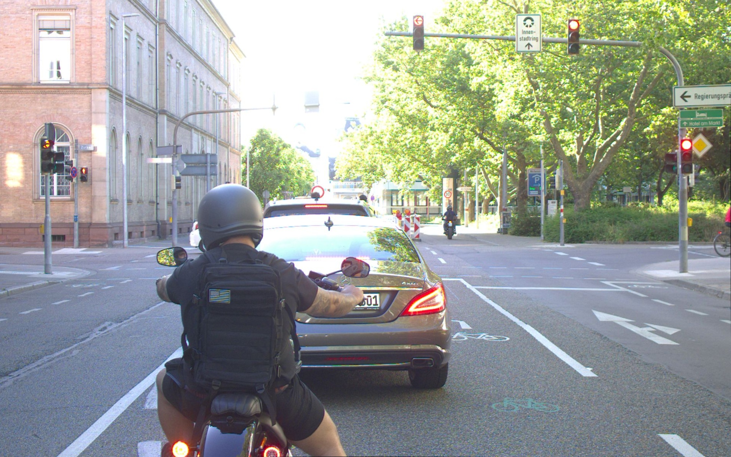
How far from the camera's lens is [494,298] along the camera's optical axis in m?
21.8

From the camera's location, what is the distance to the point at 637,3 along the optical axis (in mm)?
52067

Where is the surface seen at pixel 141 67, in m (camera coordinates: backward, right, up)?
(-53.85, -9.13, 6.41)

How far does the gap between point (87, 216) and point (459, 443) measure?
4115 centimetres

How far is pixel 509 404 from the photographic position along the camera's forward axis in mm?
10059

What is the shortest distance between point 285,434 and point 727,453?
419 cm

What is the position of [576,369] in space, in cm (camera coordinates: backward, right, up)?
(-1226, 200, -136)

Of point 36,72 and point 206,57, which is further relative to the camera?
point 206,57

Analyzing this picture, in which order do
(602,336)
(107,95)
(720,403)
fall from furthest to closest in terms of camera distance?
(107,95) > (602,336) > (720,403)

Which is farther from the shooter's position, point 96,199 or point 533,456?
point 96,199

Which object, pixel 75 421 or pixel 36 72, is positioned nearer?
pixel 75 421

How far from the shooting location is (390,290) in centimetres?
975

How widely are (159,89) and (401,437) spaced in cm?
5078

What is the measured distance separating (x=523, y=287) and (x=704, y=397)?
14.3 m

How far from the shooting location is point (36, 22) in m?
48.3

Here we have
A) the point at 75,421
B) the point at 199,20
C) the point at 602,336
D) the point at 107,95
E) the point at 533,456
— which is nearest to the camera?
the point at 533,456

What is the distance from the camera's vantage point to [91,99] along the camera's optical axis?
159ft

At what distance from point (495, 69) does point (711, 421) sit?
51.1 metres

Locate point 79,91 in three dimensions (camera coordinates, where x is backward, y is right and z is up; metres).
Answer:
(-48.31, -10.52, 4.88)

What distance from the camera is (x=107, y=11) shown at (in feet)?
158

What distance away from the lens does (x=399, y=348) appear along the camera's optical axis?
31.6 ft

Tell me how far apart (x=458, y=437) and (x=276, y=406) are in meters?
3.85

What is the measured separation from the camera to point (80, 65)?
48939 mm
